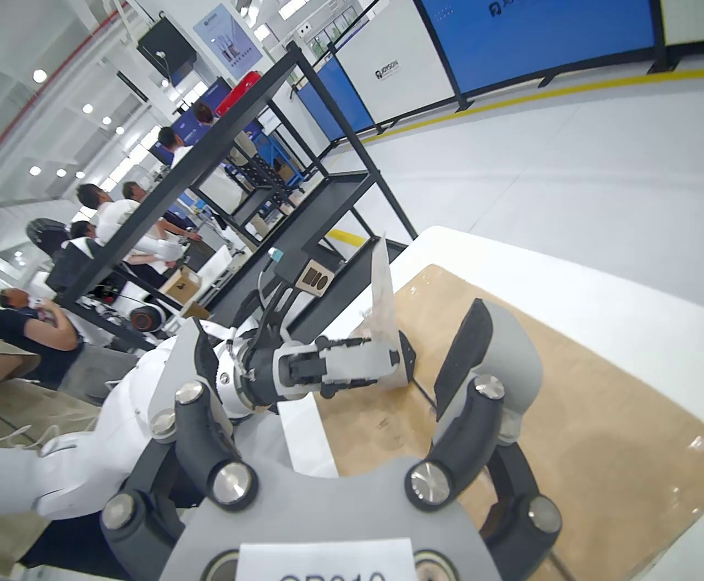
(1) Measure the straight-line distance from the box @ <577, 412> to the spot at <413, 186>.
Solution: That's roughly 1.86 meters.
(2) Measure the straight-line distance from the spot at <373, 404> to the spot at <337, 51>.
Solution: That's roughly 3.14 meters.
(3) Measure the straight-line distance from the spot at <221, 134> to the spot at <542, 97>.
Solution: That's roughly 2.04 meters.
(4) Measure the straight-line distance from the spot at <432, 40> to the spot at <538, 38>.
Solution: That's roughly 0.72 meters.
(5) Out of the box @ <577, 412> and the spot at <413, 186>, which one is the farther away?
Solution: the spot at <413, 186>
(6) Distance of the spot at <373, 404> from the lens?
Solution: Approximately 0.28 meters.
